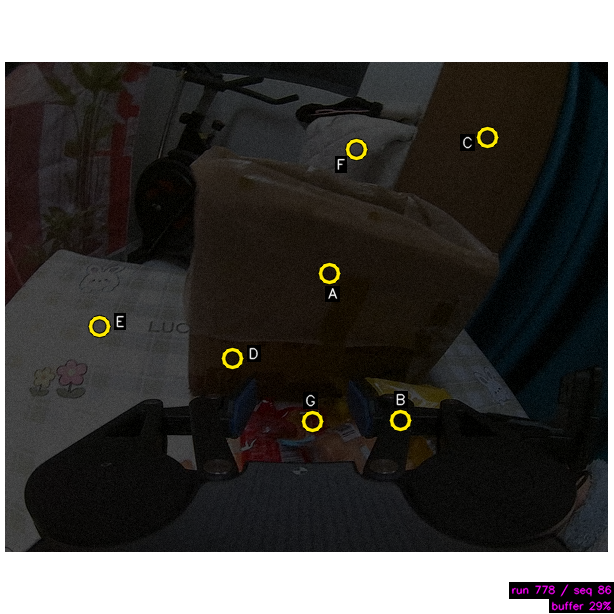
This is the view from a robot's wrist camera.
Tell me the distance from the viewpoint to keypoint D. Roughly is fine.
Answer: roughly 237 mm
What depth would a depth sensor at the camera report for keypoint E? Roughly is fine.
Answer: roughly 283 mm
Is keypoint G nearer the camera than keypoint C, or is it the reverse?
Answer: keypoint G
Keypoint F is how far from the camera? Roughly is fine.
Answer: roughly 673 mm
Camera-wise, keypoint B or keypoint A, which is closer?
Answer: keypoint B
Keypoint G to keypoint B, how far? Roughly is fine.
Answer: roughly 189 mm
